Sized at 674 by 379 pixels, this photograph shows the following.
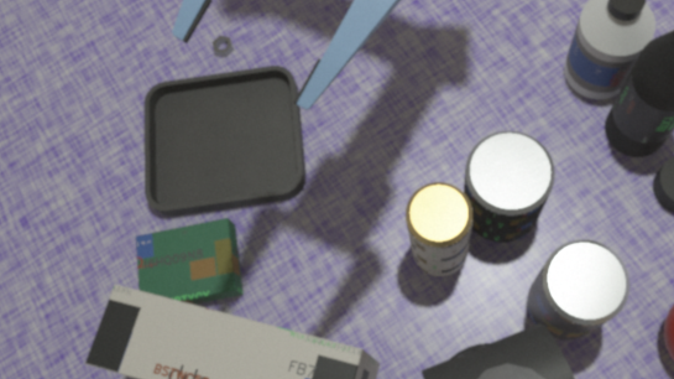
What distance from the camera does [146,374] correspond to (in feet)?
1.817

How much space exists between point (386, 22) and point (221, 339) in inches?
15.44

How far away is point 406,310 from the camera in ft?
2.265

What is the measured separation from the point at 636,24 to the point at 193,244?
44.8 centimetres

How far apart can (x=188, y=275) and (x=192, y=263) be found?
0.012 meters

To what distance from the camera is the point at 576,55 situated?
26.73 inches

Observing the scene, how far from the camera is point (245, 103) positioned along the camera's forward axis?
2.535 feet

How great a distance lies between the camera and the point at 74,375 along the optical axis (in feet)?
2.353

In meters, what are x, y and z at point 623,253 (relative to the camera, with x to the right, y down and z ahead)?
(0.268, 0.060, 0.676)

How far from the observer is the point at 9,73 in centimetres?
82.6

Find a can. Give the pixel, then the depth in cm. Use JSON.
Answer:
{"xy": [439, 227], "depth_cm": 57.2}

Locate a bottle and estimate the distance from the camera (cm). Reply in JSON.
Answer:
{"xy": [609, 41], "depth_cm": 62.9}

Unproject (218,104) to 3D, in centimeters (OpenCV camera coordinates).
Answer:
(-12.4, -8.9, 77.7)

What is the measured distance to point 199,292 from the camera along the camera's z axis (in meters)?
0.693

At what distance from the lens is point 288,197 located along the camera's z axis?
73.3cm
